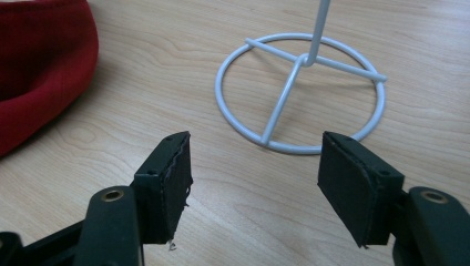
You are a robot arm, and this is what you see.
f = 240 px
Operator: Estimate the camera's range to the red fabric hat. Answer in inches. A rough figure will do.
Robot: 7 inches
